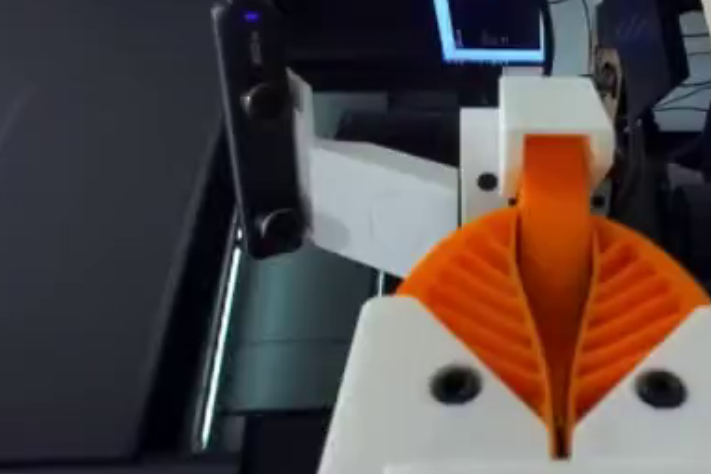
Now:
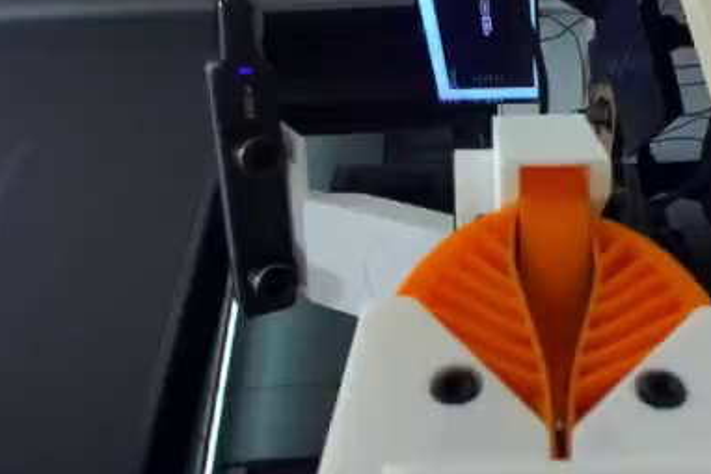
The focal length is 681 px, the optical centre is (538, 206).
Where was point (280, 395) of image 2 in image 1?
[279, 348]
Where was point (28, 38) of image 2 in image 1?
out of view
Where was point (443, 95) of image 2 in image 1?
[448, 55]
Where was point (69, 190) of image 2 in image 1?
[72, 138]
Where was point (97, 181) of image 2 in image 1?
[100, 130]
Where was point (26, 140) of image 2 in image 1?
[30, 86]
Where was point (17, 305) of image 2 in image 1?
[21, 251]
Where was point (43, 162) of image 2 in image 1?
[46, 109]
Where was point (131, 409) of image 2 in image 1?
[132, 356]
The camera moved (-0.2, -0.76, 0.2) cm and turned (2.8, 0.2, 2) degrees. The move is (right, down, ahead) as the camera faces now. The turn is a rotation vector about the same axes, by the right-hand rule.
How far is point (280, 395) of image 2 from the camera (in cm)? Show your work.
Match in image 1: (279, 348)
Lens distortion: small
Without the rotation = (279, 348) rotated by (-2.8, -0.2, -2) degrees = (279, 392)
Shift in y = 392 − 395 = -3 px, too small to triangulate
Depth by eye ≈ 387.0 cm
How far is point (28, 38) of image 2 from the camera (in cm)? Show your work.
Match in image 1: out of view, so can't triangulate
Depth by eye ≈ 275.7 cm
